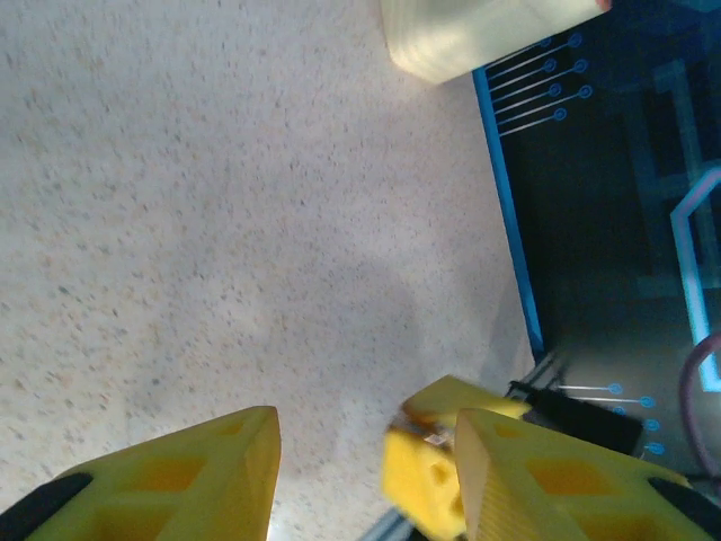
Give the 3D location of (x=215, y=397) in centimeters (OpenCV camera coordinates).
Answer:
(-9.8, 8.6, 29.5)

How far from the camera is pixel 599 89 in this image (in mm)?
608

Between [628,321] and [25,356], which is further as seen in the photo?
[628,321]

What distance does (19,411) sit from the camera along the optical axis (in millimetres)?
219

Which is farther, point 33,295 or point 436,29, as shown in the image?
point 436,29

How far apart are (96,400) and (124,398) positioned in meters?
0.01

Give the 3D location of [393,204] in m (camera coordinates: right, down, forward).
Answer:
(0.035, -0.069, 0.468)

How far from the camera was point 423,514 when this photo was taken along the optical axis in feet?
0.44

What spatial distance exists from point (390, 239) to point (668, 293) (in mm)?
426

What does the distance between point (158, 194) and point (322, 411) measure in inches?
8.19

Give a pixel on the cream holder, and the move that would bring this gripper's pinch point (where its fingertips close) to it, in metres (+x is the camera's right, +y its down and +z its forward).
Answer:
[484,34], offset (0.129, -0.280, 0.362)

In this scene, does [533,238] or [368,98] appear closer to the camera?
[368,98]

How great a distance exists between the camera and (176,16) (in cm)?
31.0

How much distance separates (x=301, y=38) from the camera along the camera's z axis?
1.311ft

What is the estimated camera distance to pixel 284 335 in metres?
0.34

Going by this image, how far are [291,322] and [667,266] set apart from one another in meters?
0.54

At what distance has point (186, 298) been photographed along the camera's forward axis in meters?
0.29

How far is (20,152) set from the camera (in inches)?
9.17
